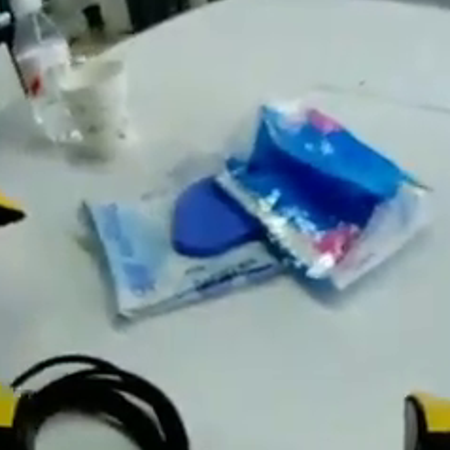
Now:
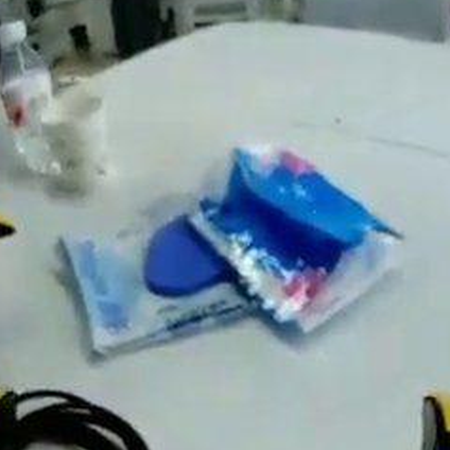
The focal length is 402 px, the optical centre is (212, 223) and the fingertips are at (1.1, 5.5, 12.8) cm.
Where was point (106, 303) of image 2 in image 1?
[132, 265]
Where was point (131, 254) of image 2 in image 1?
[156, 215]
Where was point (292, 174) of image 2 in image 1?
[319, 132]
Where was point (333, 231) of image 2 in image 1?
[366, 184]
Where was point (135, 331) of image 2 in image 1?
[162, 293]
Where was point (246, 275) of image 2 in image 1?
[277, 233]
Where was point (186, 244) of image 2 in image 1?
[213, 204]
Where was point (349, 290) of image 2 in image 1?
[383, 246]
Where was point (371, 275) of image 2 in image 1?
[405, 231]
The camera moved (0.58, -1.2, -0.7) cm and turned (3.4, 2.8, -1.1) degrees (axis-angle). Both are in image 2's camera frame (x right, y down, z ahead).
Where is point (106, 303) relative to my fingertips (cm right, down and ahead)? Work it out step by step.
Match in image 1: (132, 265)
Lens distortion: too large to triangulate
Estimated depth ≈ 25.8 cm
Right of the camera ≈ -7.0 cm
Down from the camera ≈ 5.4 cm
From the fingertips = (right, down, depth) − fingertips = (-7.0, 5.4, 25.8) − (1.1, 5.5, 12.8) = (-8.1, -0.1, 13.0) cm
Between the fingers? no
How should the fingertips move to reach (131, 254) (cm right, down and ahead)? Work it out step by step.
Match in image 1: (156, 215)
Lens distortion: small
Corrected for the turn = (156, 215) rotated by (-3.4, -2.8, 1.1) degrees = (136, 238)
Disparity in y = 238 − 254 = -16 px
Pixels from centre = 238 − 223 = 15 px
Depth = (focal length × move down − pixels from centre × move ahead) ÷ disparity = (402 × (-1.2) − 15 × (-0.7)) ÷ (-16) = (-482.4 − (-10.5)) ÷ (-16) = -471.9 ÷ (-16) = 29.5 cm
Right of the camera = (x − centre x) × depth ÷ focal length = (131 − 212) × 29.5 ÷ 402 = -5.9 cm
Down from the camera = (y − centre y) × depth ÷ focal length = (254 − 223) × 29.5 ÷ 402 = 2.3 cm
From the fingertips = (right, down, depth) − fingertips = (-5.9, 2.3, 29.5) − (1.1, 5.5, 12.8) = (-7.0, -3.2, 16.7) cm
Between the fingers? no
